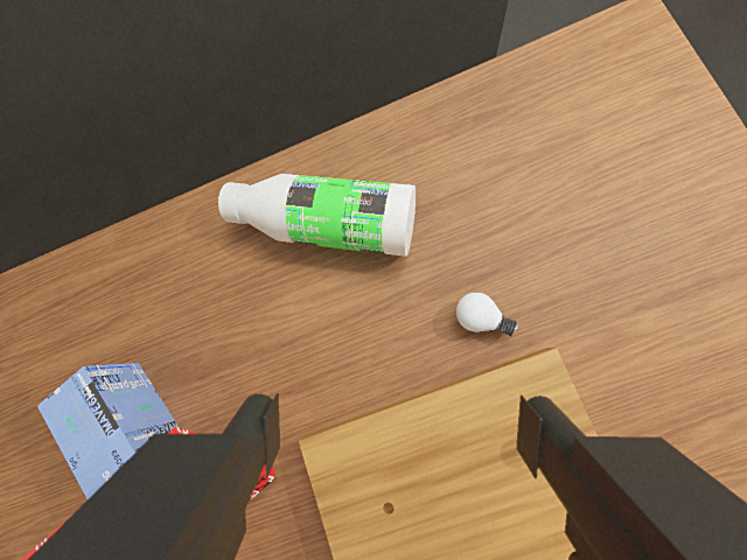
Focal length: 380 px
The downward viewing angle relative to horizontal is 77 degrees.
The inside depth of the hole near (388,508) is 0.6 cm.
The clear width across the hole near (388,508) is 0.7 cm.
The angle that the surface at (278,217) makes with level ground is 34 degrees.
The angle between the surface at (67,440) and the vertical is 90 degrees.
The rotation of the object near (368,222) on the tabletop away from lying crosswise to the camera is 9 degrees.
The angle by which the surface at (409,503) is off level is 0 degrees.
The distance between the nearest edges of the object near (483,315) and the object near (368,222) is 4.9 cm.
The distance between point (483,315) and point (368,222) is 9.7 cm.
